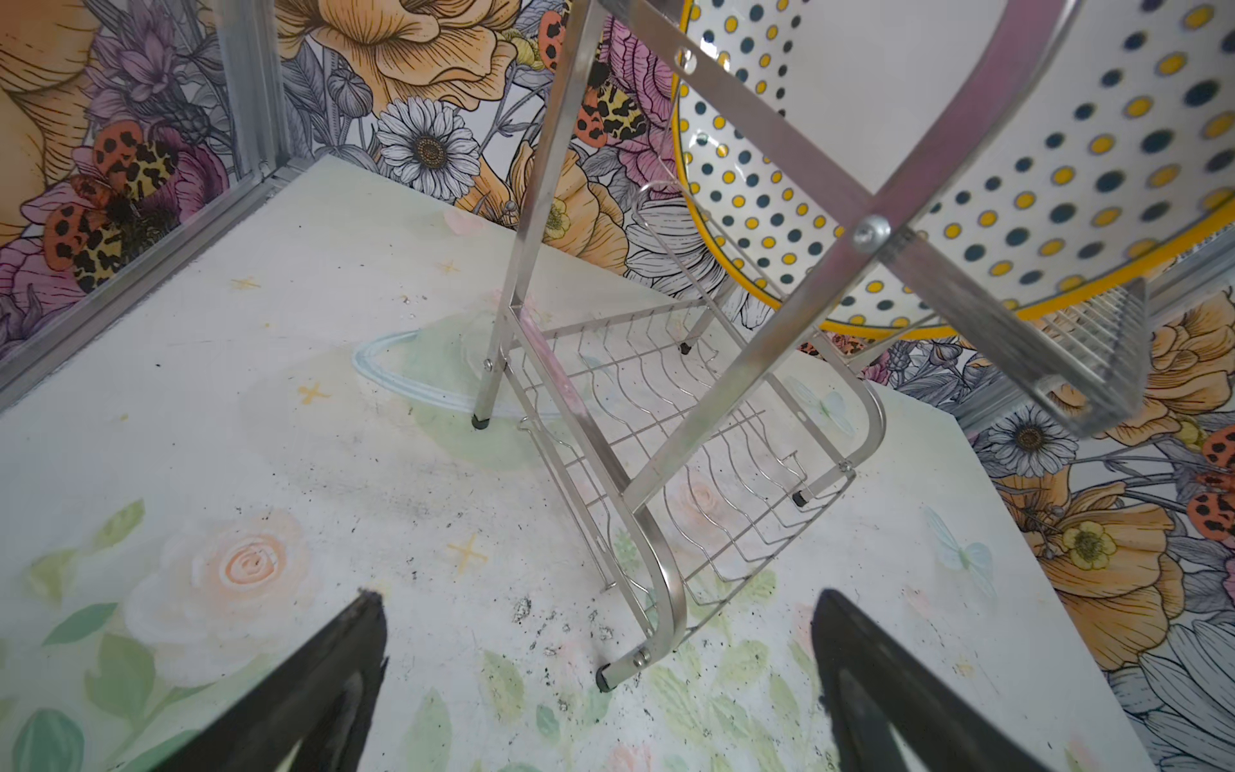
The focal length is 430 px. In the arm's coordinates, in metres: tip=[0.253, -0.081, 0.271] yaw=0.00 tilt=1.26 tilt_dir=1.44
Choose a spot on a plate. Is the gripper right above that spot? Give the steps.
Plate: at (1100, 186)
Going straight down, the gripper lands at: (438, 751)
Offset right in the picture ~ 0.133 m
Offset up in the picture ~ 0.104 m
Picture right, in the arm's axes = (cos(yaw), sin(yaw)) = (cos(0.00), sin(0.00)) = (1.000, 0.000)
Picture up, in the arm's axes = (-sin(yaw), cos(yaw)) = (0.000, 1.000)
Move = offset right * picture right + offset up * picture up = 0.133 * (1.000, 0.000) + 0.104 * (0.000, 1.000) = (0.133, 0.104) m
Target = tip + move = (0.253, -0.081) + (0.133, 0.104) = (0.386, 0.023) m
Distance to move = sqrt(0.133**2 + 0.104**2) = 0.169 m
Lined up (within 0.02 m)? 0.169 >= 0.02, so no
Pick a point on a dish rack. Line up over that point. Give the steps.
Dish rack: at (714, 408)
Going straight down, the gripper lands at: (438, 751)
Offset right in the picture ~ 0.061 m
Offset up in the picture ~ 0.087 m
Picture right, in the arm's axes = (cos(yaw), sin(yaw)) = (cos(0.00), sin(0.00)) = (1.000, 0.000)
Picture up, in the arm's axes = (-sin(yaw), cos(yaw)) = (0.000, 1.000)
Move = offset right * picture right + offset up * picture up = 0.061 * (1.000, 0.000) + 0.087 * (0.000, 1.000) = (0.061, 0.087) m
Target = tip + move = (0.253, -0.081) + (0.061, 0.087) = (0.314, 0.006) m
Distance to move = sqrt(0.061**2 + 0.087**2) = 0.106 m
Lined up before moving (within 0.02 m)? 0.106 >= 0.02, so no
